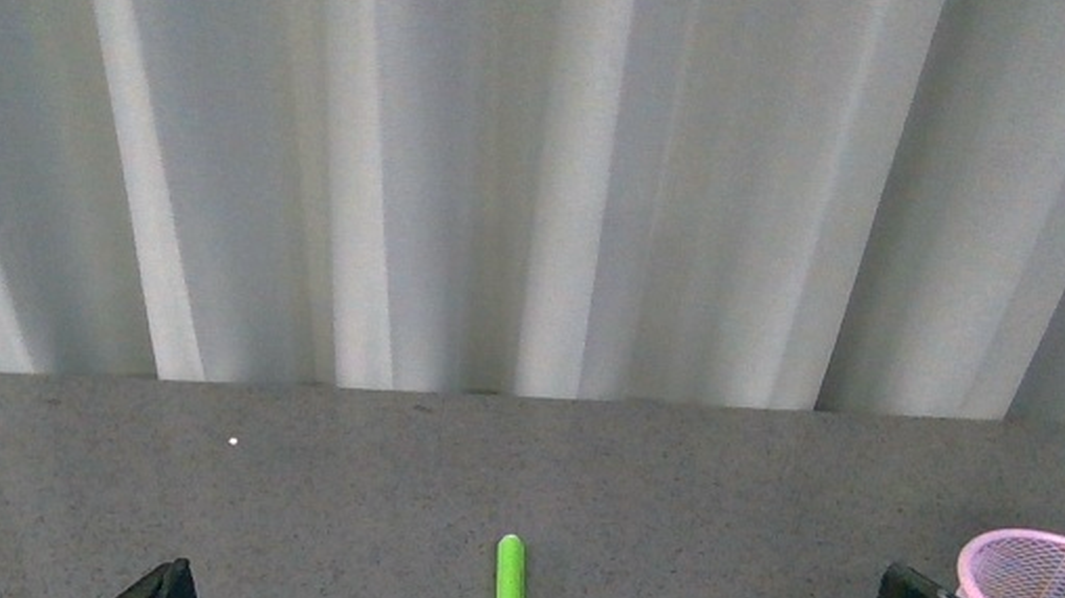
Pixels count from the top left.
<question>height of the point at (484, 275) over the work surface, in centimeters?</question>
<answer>roughly 8.8 cm</answer>
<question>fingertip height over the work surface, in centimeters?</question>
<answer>roughly 26.3 cm</answer>
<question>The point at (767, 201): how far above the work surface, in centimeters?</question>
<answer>roughly 16.5 cm</answer>
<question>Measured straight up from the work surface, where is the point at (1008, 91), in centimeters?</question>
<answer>roughly 24.9 cm</answer>
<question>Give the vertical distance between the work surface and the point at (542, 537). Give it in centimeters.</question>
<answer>roughly 0.0 cm</answer>
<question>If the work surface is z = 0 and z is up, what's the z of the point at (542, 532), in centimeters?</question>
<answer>roughly 0.0 cm</answer>
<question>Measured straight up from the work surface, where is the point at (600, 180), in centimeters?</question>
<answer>roughly 18.2 cm</answer>
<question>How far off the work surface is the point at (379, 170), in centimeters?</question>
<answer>roughly 18.3 cm</answer>
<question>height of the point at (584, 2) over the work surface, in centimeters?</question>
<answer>roughly 29.0 cm</answer>
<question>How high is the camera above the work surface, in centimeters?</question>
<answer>roughly 33.4 cm</answer>
